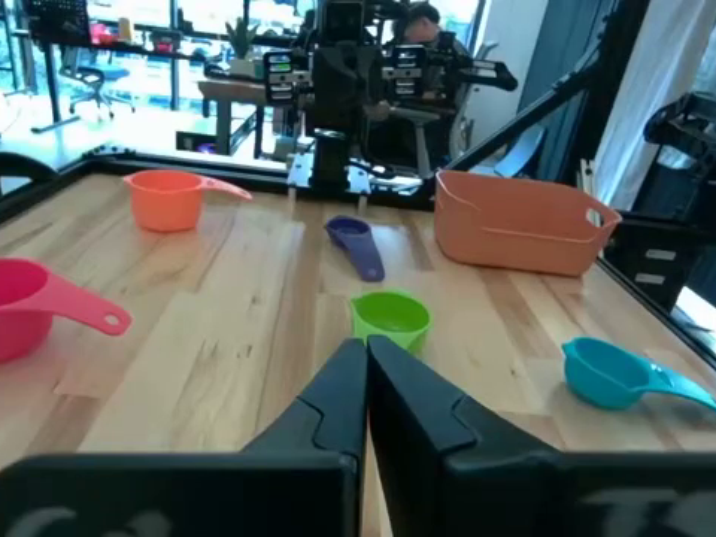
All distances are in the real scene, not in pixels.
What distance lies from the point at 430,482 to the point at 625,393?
1.285 ft

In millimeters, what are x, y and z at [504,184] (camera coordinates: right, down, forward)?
(198, -115, 678)

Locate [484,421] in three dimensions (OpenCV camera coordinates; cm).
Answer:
(1.7, 2.1, 6.7)

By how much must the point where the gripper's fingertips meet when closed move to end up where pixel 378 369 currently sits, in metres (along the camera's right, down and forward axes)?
(0.002, -0.002, -0.022)

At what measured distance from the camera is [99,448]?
28.7 cm

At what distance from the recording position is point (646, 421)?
400 mm

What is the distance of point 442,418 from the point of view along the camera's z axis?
6.8 centimetres

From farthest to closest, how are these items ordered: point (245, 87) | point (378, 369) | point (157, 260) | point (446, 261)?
1. point (245, 87)
2. point (446, 261)
3. point (157, 260)
4. point (378, 369)

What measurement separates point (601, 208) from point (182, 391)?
55.0 cm

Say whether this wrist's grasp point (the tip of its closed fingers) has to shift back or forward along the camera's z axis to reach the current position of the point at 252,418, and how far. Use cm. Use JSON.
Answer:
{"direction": "forward", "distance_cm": 22.5}

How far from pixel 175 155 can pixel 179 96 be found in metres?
3.248

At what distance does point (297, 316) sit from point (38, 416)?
22.1 centimetres

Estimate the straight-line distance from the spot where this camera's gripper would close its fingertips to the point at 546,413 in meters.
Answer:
0.321

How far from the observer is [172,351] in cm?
38.4

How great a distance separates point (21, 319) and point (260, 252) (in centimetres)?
27.3

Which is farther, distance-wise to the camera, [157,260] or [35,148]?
[35,148]

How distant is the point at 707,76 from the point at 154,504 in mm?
3252

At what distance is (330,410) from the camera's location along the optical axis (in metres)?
0.069

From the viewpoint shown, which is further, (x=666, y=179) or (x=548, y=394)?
(x=666, y=179)

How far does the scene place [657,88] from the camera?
3.191m

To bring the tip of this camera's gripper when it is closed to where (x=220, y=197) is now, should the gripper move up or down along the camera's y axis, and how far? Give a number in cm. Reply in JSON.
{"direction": "up", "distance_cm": 12.6}

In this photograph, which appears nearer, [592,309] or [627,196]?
[592,309]

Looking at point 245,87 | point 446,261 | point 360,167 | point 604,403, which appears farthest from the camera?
point 245,87

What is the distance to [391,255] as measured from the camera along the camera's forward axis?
0.608 meters

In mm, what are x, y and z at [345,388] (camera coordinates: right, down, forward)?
(-2, 19, 77)

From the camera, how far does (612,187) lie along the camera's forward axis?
3.441m

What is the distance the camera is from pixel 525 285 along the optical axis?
0.589 metres
